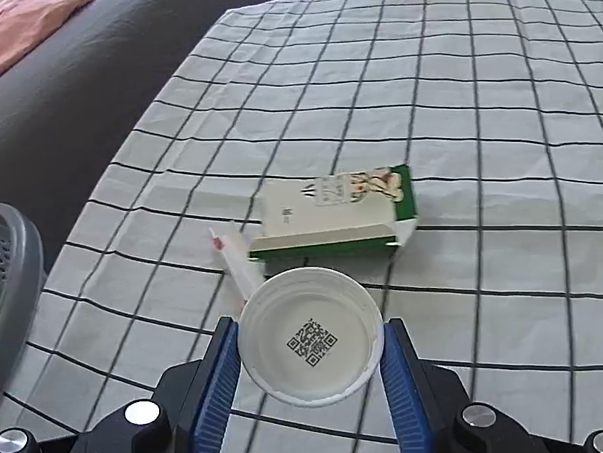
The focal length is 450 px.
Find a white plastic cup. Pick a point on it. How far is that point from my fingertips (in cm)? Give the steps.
Where the fingertips would meet: pixel (314, 341), depth ~ 12.9 cm
White plastic cup: pixel (312, 326), depth ~ 12.7 cm
Forward = object depth - fingertip depth = 12.7 - 12.9 = -0.2 cm
Right of the fingertips ~ -0.1 cm
Down from the fingertips ~ -0.5 cm
Total distance = sqrt(forward**2 + right**2 + down**2) = sqrt((-0.2)**2 + (-0.1)**2 + (-0.5)**2) = 0.5 cm
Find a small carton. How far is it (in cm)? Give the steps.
Pixel: (368, 208)
Edges: (263, 221), (415, 204)
Span in pixels = sqrt((415 - 263)**2 + (221 - 204)**2) = 153 px
Real span ~ 7.9 cm
Depth = focal length * real span / span in pixels = 450 * 7.9 / 153 = 23.2 cm
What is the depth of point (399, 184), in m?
0.23
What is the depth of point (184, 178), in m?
0.31
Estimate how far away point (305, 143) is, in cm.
31.4
